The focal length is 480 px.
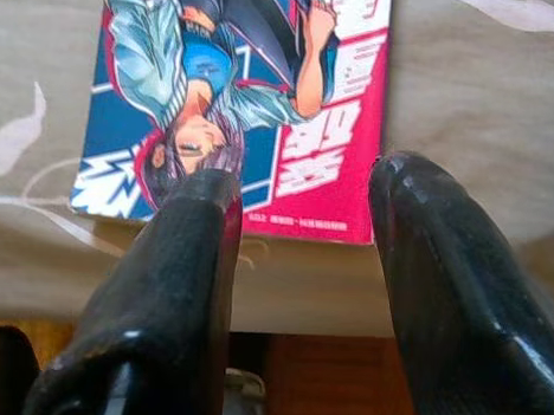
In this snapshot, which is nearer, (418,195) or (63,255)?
(418,195)

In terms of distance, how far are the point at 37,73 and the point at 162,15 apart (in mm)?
71

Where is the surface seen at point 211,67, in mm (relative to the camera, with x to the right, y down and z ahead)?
(-33, -70, 239)

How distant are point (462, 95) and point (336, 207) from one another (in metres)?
0.086

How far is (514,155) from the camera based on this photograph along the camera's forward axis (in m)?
0.228

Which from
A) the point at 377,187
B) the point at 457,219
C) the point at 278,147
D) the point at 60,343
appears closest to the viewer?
the point at 457,219

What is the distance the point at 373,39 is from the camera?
0.778ft

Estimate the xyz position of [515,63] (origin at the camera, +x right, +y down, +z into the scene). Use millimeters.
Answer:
(120, -73, 233)

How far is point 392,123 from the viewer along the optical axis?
0.777ft

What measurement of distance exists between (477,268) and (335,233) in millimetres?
169

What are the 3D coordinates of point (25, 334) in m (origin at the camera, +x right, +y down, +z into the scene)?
(-0.369, 0.186, 0.700)

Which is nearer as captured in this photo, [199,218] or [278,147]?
[199,218]

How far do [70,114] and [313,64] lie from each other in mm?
125

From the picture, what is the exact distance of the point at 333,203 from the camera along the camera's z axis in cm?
23.0

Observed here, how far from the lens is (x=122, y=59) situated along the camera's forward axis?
0.793 ft

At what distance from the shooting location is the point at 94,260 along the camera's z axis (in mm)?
249

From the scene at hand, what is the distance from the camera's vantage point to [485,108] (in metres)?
0.233

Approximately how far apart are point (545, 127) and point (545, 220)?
0.152 feet

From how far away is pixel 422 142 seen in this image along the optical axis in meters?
0.235

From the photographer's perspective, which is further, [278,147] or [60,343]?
[60,343]

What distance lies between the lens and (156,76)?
240 millimetres

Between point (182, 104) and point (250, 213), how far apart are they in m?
0.065

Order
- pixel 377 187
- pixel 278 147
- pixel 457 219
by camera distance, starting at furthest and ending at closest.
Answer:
pixel 278 147, pixel 377 187, pixel 457 219
